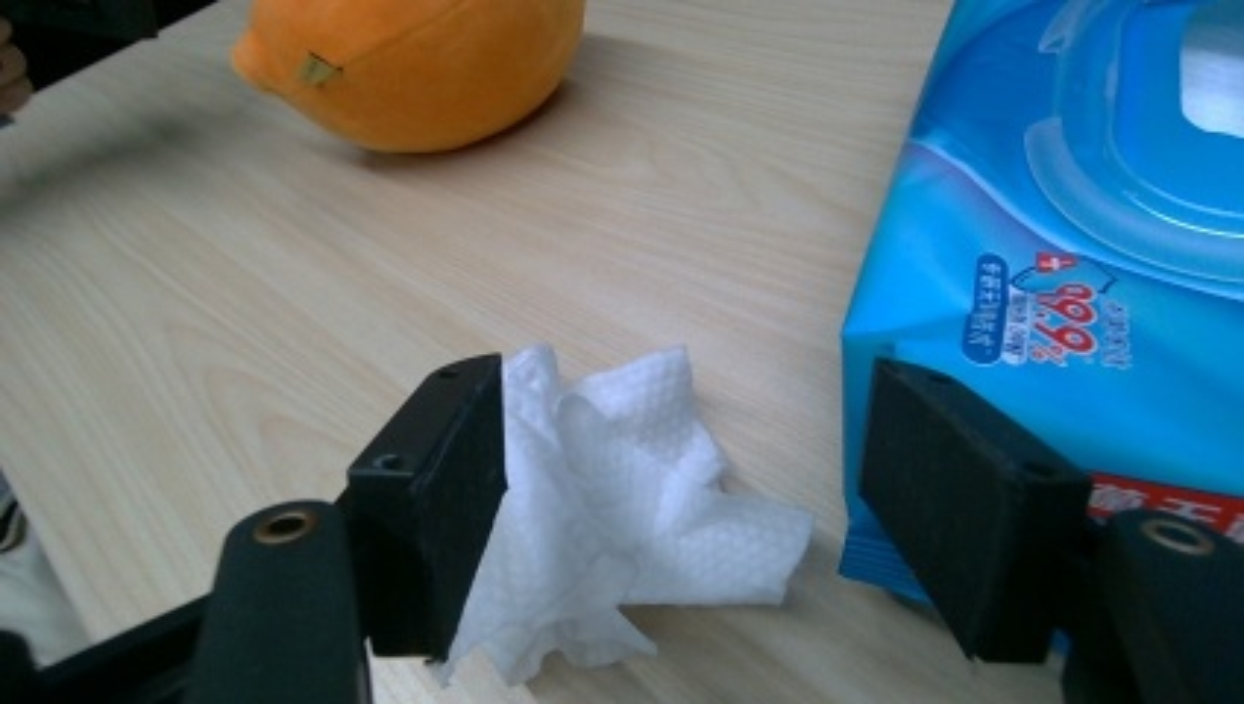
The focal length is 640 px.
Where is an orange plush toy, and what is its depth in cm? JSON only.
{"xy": [418, 74], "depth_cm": 24.9}
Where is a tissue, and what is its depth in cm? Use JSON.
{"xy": [602, 550], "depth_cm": 13.4}
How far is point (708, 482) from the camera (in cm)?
15.7
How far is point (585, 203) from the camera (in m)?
0.253
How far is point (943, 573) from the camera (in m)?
0.077
